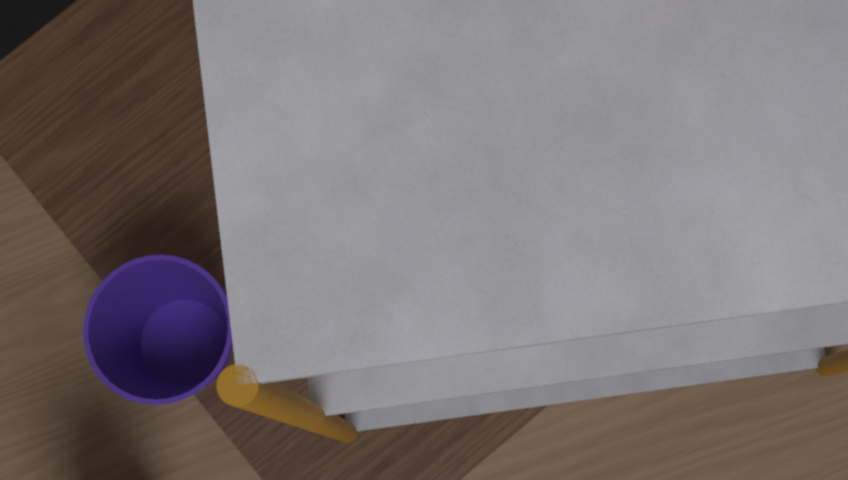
<question>distance camera the spot at pixel (686,372)
In inches, please. No need to be exact.</question>
<answer>37</answer>
<question>What distance is the cup at pixel (158,329) from the camera at? In inches, please. No need to be exact.</question>
<answer>38</answer>
<question>Depth estimate for the spot at pixel (615,288), please. In inches, please. No need to be exact.</question>
<answer>18</answer>
<question>From where this photo was taken, how far away is the spot at pixel (818,354)? In inches, please. No need to be exact.</question>
<answer>37</answer>
<question>Figure out the depth difference between the spot at pixel (462,380) and the closer spot at pixel (642,119)
In inches, please. No need to be exact.</question>
<answer>9</answer>
<question>Not the pixel distance, the real one: how far is the spot at pixel (462,380) from the cup at pixel (158,329)? In inches, please. No need to be exact.</question>
<answer>13</answer>
<question>Which is nearer to the camera, would you say: the spot at pixel (305,394) or the spot at pixel (656,286)?</question>
<answer>spot at pixel (656,286)</answer>
